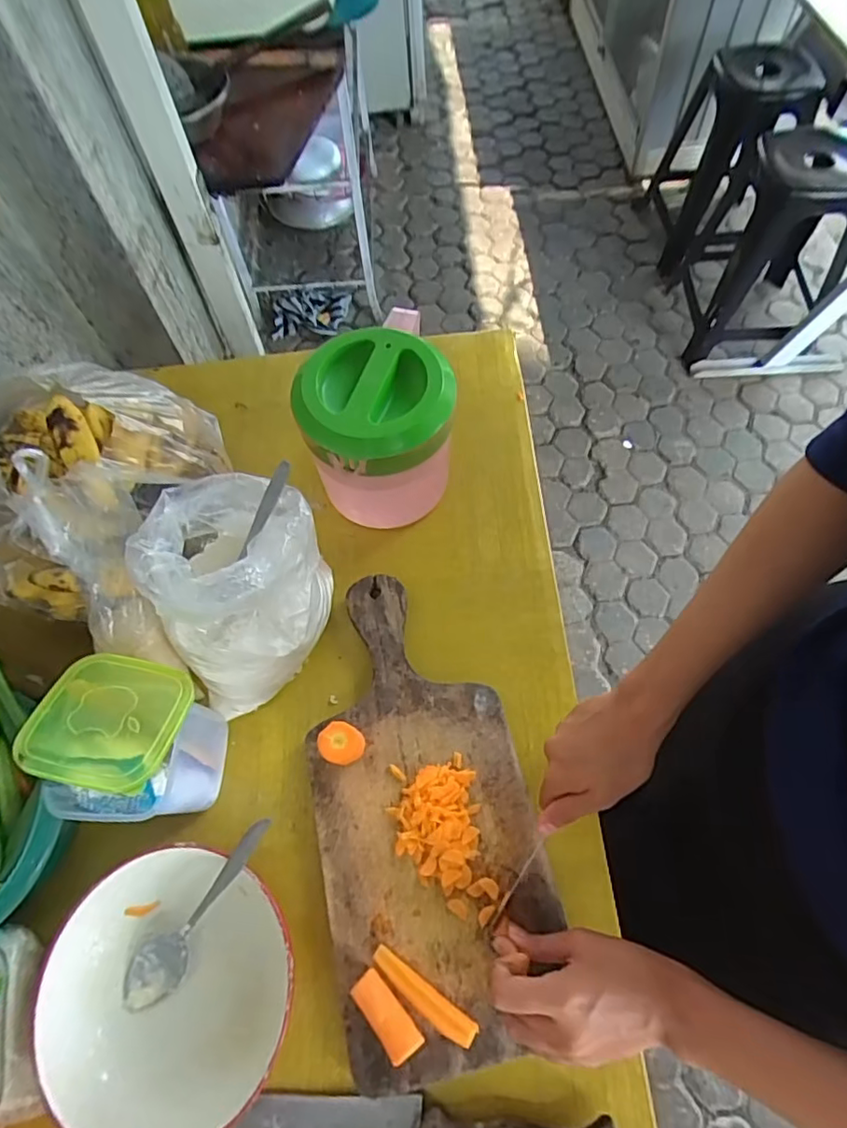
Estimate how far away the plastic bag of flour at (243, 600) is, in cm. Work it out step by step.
Opposite edges: (165, 488), (282, 689)
Actual size: about 18.9 cm
Size in the image = sqrt((282 - 165)^2 + (689 - 488)^2) = 233 px
Focal length: about 580 px
Depth = focal length * actual size / size in the image = 580 * 18.9 / 233 = 47.0 cm
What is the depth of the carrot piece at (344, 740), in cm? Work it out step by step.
Opposite edges: (316, 743), (366, 743)
Actual size: about 3.9 cm
Size in the image = 366 - 316 = 50 px
Depth = focal length * actual size / size in the image = 580 * 3.9 / 50 = 45.2 cm
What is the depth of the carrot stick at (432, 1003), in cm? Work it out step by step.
Opposite edges: (373, 955), (474, 1041)
Actual size: about 9.2 cm
Size in the image = sqrt((474 - 373)^2 + (1041 - 955)^2) = 133 px
Depth = focal length * actual size / size in the image = 580 * 9.2 / 133 = 40.1 cm
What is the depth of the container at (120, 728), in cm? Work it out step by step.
Opposite edges: (12, 744), (227, 744)
Actual size: about 16.5 cm
Size in the image = 227 - 12 = 215 px
Depth = focal length * actual size / size in the image = 580 * 16.5 / 215 = 44.5 cm
